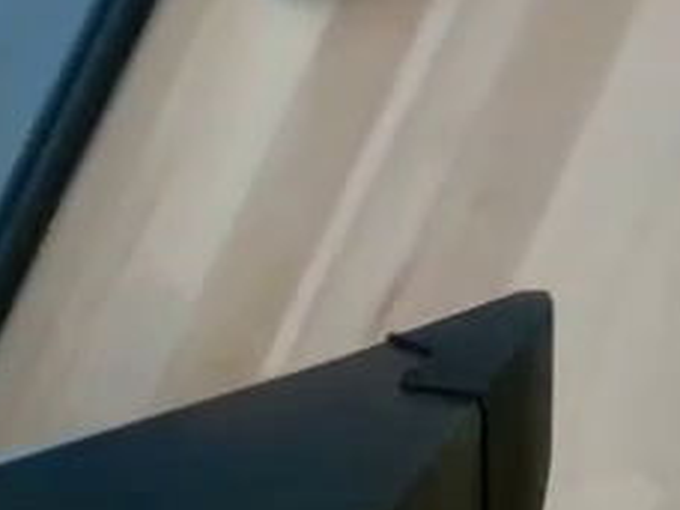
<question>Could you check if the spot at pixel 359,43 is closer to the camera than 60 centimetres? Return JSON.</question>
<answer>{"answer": true}</answer>
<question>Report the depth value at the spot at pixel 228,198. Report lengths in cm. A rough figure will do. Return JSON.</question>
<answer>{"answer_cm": 49}</answer>
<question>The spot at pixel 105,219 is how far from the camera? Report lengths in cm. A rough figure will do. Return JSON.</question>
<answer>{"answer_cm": 52}</answer>
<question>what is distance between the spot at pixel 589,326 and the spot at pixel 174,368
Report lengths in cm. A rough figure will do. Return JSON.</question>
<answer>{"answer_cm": 20}</answer>
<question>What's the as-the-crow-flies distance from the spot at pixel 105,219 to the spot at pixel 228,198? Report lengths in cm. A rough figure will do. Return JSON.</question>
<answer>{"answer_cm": 7}</answer>
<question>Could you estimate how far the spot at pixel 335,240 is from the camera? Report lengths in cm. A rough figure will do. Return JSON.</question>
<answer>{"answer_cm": 46}</answer>
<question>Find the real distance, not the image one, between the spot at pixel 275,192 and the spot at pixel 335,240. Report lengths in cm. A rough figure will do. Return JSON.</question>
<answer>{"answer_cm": 4}</answer>
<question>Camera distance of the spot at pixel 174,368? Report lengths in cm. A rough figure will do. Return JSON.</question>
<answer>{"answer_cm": 49}</answer>
